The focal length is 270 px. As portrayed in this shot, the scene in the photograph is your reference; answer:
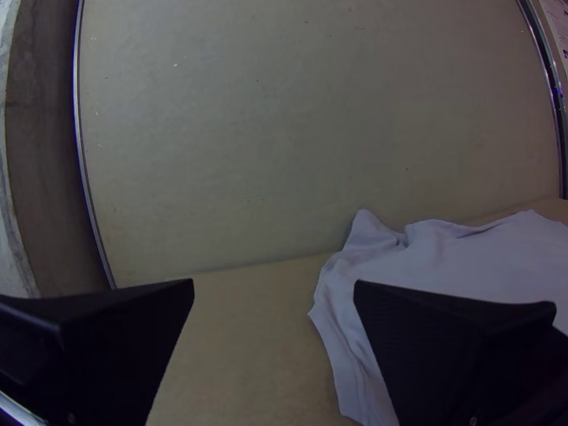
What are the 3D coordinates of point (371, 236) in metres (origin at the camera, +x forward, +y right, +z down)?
(0.554, 0.183, 0.049)

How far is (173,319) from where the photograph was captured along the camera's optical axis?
3.25 inches

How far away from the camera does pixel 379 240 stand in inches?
21.26

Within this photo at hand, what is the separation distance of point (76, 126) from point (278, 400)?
679 millimetres

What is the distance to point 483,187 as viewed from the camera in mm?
587

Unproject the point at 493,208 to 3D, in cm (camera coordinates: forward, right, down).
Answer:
(59.7, 58.6, -1.4)

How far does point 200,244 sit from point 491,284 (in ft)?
1.837

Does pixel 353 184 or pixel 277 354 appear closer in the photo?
pixel 277 354

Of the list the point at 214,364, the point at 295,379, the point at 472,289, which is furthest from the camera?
the point at 472,289

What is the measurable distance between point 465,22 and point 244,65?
657 millimetres

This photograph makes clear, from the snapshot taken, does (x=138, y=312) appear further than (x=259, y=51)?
No

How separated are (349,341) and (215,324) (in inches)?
7.16

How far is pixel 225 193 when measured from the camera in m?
0.563

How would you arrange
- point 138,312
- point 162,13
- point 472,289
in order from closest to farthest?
point 138,312, point 472,289, point 162,13

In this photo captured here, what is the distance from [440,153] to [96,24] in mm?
931

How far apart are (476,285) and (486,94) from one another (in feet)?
1.878

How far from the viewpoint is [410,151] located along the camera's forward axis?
56.6 cm

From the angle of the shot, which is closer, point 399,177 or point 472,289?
point 472,289

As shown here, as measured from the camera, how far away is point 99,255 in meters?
0.570

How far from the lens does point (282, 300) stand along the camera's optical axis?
38.8cm

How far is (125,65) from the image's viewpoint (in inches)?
19.06

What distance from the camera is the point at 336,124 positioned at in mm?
550

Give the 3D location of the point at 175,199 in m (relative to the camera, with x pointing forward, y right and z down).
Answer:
(0.557, -0.233, -0.030)
